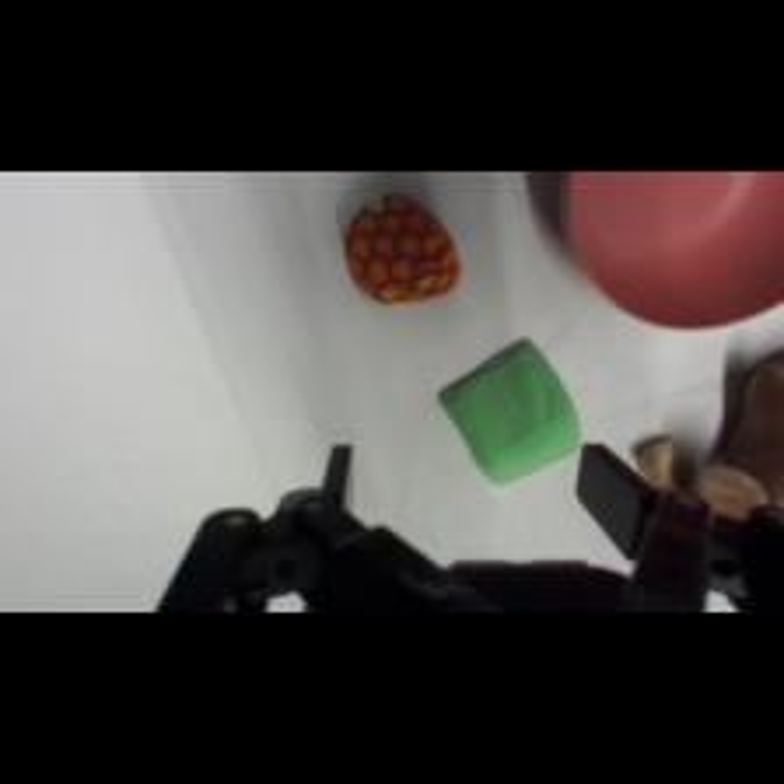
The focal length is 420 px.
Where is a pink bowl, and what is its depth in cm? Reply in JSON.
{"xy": [670, 250], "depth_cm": 28.5}
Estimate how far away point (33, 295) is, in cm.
29.6
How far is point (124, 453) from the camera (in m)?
0.350
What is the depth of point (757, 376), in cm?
30.1
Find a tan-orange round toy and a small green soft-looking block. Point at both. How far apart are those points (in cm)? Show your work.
Tan-orange round toy: at (397, 250), depth ≈ 24.4 cm
Small green soft-looking block: at (516, 414), depth ≈ 30.2 cm
Difference across the image ≈ 13.0 cm
Depth difference = 30.2 - 24.4 = 5.8 cm
Straight-line distance = sqrt(difference across the image^2 + depth difference^2) = sqrt(13.0^2 + 5.8^2) = 14.2 cm
